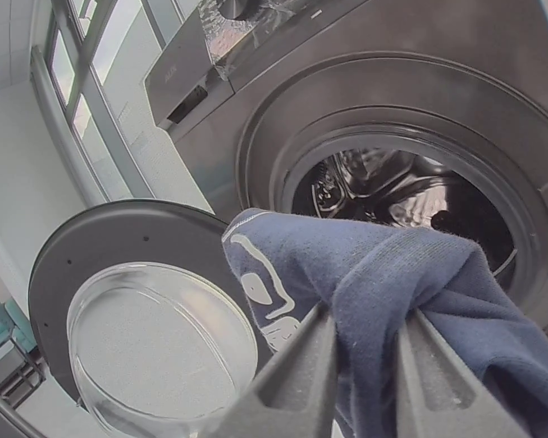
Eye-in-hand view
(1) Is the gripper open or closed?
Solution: The gripper is closed on a piece of blue fabric.
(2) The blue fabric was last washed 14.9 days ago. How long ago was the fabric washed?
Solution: The blue fabric was last washed 14.9 days ago.
(3) Estimate the true distance between the surface at (433, 31) and the drum @ (380, 180). Report lengths in cm. Round it. Format: JSON
Solution: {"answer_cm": 48}
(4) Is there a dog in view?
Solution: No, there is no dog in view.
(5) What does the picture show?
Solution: A gripper holds a blue cloth with a white print in front of a dark grey front-loading washing machine with its round door open, beside large windows.
